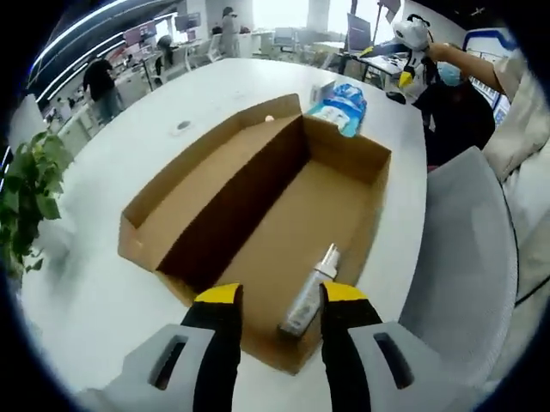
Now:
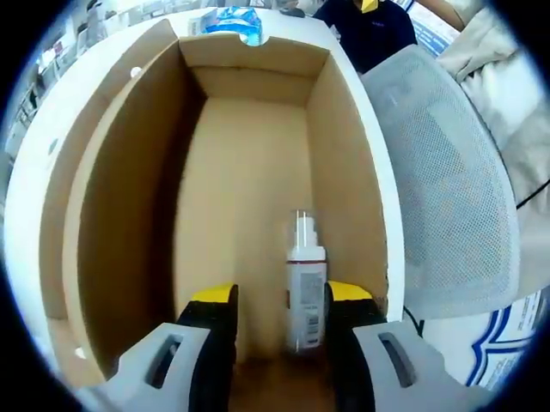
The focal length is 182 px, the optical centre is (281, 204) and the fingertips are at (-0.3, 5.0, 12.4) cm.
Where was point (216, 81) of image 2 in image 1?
[318, 150]
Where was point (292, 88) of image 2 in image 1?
[363, 170]
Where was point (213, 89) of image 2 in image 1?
[315, 154]
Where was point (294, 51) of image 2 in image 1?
[368, 147]
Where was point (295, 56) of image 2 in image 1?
[368, 150]
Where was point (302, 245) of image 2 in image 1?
[325, 263]
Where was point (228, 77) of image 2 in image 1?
[325, 150]
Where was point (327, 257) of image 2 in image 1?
[335, 278]
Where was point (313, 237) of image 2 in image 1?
[334, 262]
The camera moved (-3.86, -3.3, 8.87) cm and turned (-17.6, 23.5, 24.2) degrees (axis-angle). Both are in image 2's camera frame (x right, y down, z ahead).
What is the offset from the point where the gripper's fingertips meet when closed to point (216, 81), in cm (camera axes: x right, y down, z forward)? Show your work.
In image 1: (318, 150)
Lens distortion: too large to triangulate
Depth: about 15.9 cm
Right of the camera: about -7.2 cm
Down from the camera: about -13.6 cm
From the fingertips = (right, down, depth) - fingertips = (-7.2, -13.6, 15.9) - (-0.3, 5.0, 12.4) = (-6.9, -18.6, 3.5) cm
If I closed now, would that point be between the fingertips? no
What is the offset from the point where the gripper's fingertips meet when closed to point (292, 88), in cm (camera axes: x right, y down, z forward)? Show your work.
In image 1: (363, 170)
Lens distortion: too large to triangulate
Depth: about 17.8 cm
Right of the camera: about 1.2 cm
Down from the camera: about -13.3 cm
From the fingertips = (right, down, depth) - fingertips = (1.2, -13.3, 17.8) - (-0.3, 5.0, 12.4) = (1.5, -18.3, 5.4) cm
If I closed now, would that point be between the fingertips? no
